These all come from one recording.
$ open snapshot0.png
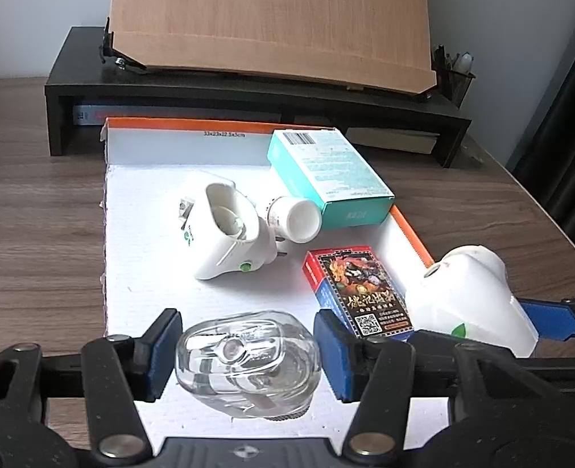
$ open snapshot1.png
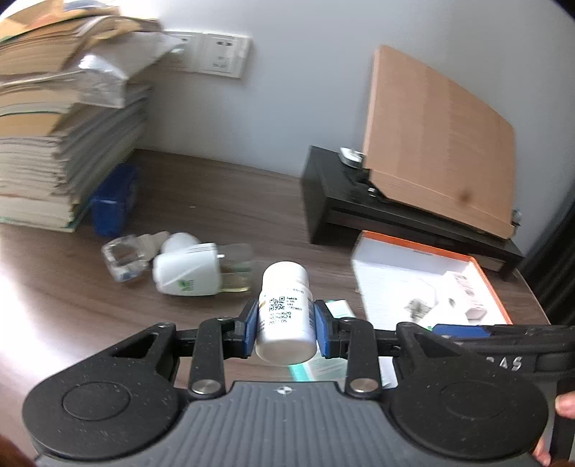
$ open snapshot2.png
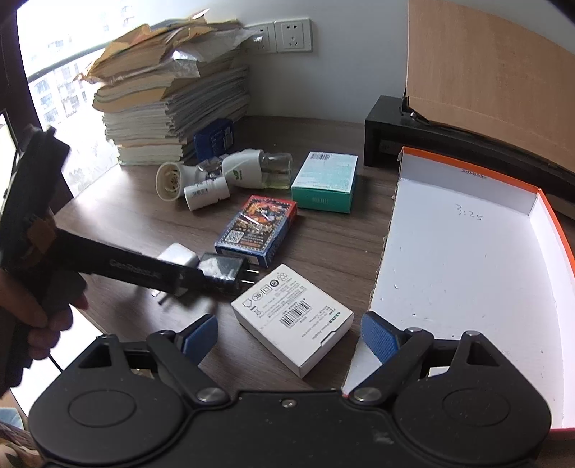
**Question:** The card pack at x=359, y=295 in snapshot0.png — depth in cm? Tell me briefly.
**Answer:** 29.8cm, roughly.

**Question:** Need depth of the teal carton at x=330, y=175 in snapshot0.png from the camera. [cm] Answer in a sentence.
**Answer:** I'd say 33.6cm.

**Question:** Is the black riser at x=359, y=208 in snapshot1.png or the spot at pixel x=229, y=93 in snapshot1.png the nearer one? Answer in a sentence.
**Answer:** The nearer one is the black riser at x=359, y=208 in snapshot1.png.

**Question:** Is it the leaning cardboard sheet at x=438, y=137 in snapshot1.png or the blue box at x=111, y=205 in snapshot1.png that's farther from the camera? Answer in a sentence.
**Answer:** The leaning cardboard sheet is the farther one.

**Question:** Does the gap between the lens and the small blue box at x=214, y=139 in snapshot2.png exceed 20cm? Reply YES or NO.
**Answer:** YES

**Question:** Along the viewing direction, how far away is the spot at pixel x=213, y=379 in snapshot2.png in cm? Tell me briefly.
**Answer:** Roughly 18.6cm.

